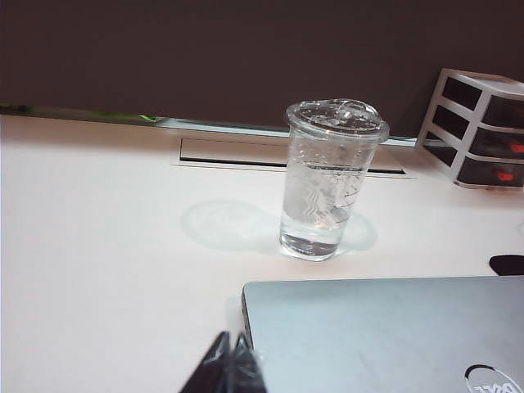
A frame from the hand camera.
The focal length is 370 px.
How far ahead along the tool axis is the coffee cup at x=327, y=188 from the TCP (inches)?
9.3 inches
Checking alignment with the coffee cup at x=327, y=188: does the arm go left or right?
right
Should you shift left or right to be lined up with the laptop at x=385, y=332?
right
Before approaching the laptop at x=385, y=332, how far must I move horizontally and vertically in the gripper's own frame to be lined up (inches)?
right: 3.8 inches and down: 5.9 inches
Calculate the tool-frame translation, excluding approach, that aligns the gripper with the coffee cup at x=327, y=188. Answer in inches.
right: 2.4 inches and down: 3.1 inches
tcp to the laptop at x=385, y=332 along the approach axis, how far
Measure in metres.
0.137 metres
